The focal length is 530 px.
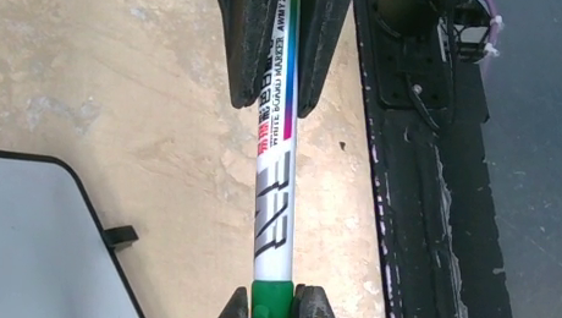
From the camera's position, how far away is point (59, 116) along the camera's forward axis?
44.6 cm

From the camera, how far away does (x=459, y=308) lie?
1.416ft

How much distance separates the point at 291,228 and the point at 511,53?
1.609ft

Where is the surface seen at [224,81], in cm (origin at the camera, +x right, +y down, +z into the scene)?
(-5.0, -6.8, 48.4)

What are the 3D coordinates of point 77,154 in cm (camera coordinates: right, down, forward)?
(-16.4, -0.2, 43.6)

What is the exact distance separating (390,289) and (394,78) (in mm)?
199

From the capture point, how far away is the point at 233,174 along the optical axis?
0.452 m

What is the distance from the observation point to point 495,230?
18.26 inches

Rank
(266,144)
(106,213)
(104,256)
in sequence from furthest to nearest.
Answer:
(106,213) > (104,256) > (266,144)

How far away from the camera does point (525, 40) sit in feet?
1.814

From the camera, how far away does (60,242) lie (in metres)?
0.347

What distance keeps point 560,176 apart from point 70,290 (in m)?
0.443

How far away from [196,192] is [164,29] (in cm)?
15.6

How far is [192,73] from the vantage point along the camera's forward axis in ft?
1.578

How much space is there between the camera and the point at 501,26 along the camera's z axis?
1.818ft

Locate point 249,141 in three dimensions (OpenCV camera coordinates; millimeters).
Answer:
(-26, -15, 466)

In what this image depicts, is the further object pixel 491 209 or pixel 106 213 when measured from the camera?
pixel 491 209

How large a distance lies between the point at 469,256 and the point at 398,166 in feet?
0.334

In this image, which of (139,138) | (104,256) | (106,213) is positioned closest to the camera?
(104,256)

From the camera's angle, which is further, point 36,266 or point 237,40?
point 36,266

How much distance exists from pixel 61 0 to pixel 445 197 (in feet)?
1.254

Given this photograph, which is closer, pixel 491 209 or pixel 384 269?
pixel 384 269

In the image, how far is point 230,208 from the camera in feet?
1.444
